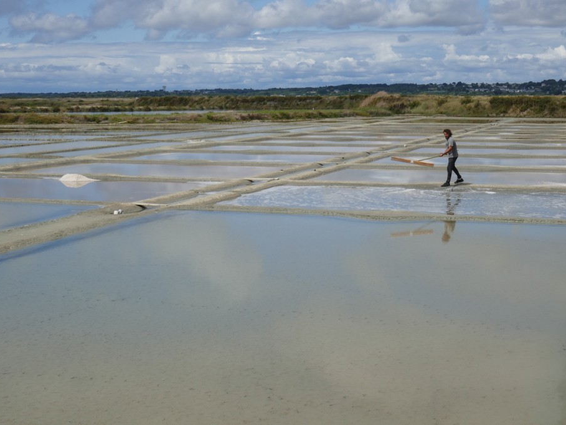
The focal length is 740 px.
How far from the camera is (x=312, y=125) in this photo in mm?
45858

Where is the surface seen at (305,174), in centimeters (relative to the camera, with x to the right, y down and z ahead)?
(52, -88, 1710)

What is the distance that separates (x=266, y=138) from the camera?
105 ft

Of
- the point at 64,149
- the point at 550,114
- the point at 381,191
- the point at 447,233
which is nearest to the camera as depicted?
the point at 447,233

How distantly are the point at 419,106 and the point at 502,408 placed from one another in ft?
235

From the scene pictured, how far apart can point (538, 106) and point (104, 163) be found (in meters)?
54.2

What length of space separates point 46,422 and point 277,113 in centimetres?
5497

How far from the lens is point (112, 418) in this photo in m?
4.49

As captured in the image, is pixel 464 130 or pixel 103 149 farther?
pixel 464 130

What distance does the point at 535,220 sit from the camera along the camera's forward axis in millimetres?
10938

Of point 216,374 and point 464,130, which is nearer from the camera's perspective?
point 216,374

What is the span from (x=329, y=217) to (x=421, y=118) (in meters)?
49.2

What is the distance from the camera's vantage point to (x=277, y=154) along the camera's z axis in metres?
23.4

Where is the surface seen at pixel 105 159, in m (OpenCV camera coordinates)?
(-5.16, -1.55, 21.70)

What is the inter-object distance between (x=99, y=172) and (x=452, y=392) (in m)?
14.6

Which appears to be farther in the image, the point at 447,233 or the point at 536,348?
the point at 447,233

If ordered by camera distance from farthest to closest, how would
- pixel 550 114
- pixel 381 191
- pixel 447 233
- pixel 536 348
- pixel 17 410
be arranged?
pixel 550 114, pixel 381 191, pixel 447 233, pixel 536 348, pixel 17 410

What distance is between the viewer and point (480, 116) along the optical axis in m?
65.3

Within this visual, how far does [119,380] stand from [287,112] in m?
57.5

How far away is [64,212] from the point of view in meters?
12.0

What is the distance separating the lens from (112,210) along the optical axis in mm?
11834

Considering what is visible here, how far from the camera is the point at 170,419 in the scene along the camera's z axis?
4.47m

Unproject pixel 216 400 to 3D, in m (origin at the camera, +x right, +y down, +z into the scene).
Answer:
(-0.42, 1.20, 4.75)
